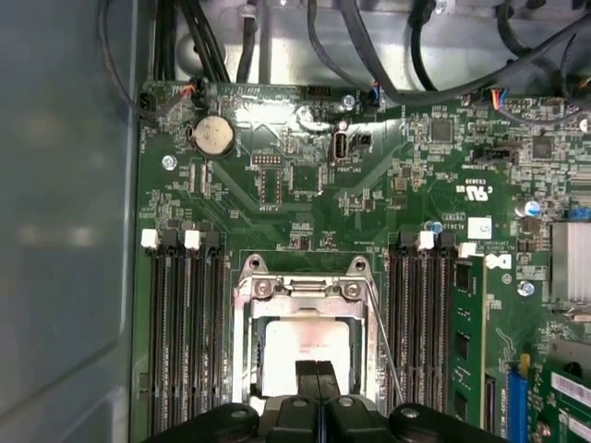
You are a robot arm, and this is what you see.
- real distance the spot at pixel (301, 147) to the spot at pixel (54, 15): 11.7 centimetres
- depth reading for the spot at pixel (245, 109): 19.6 centimetres
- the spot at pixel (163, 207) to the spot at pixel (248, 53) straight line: 10.1 centimetres
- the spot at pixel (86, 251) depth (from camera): 14.8 centimetres
